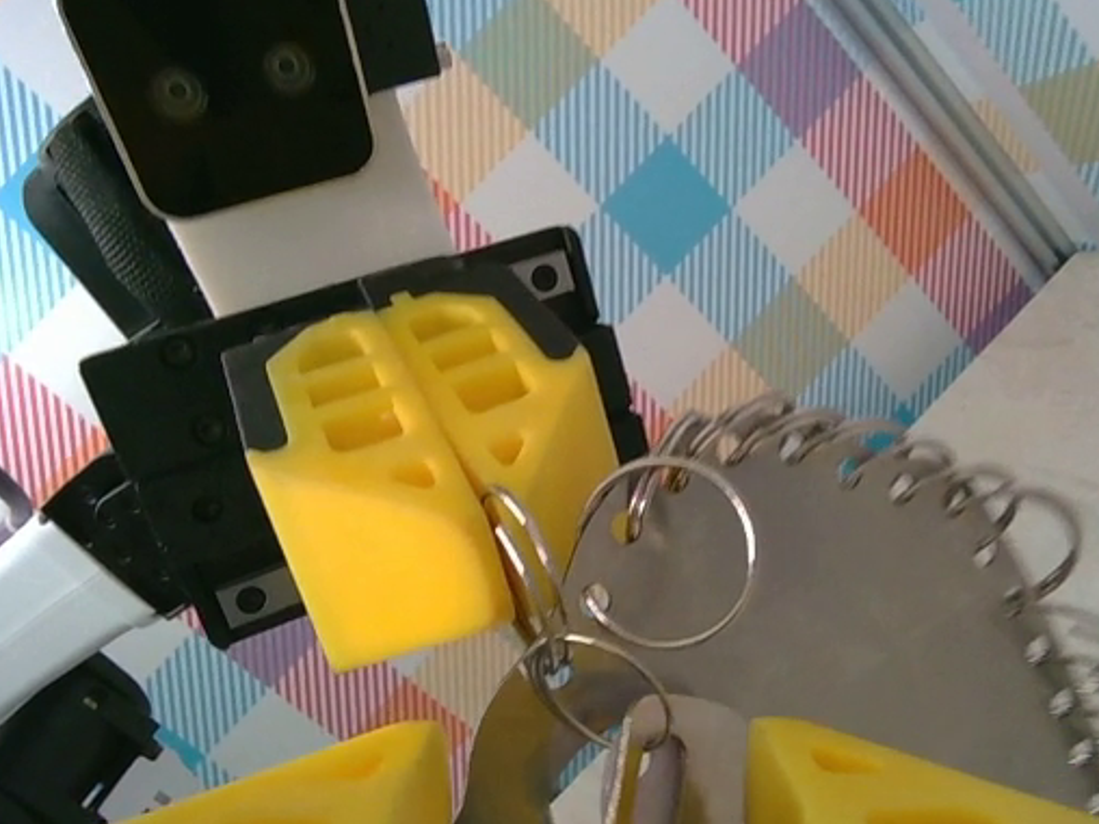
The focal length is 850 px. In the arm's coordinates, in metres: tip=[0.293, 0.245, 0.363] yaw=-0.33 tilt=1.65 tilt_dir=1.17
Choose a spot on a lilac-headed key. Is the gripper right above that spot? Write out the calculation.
Lilac-headed key: at (645, 803)
Spot straight below the gripper: (644, 806)
Gap right in the image ≈ 0.001 m
Gap up in the image ≈ 0.001 m
Image right, in the arm's axes = (cos(yaw), sin(yaw)) = (cos(-0.33), sin(-0.33)) = (0.946, -0.324)
Image up, in the arm's axes = (-sin(yaw), cos(yaw)) = (0.324, 0.946)
Move = gap right × image right + gap up × image up = 0.001 × (0.946, -0.324) + 0.001 × (0.324, 0.946) = (0.001, 0.001) m
New position = tip + move = (0.293, 0.245) + (0.001, 0.001) = (0.294, 0.246) m
Distance to move = √(0.001² + 0.001²) = 0.001 m
Lined up (within 0.02 m)? 0.001 < 0.02, so yes
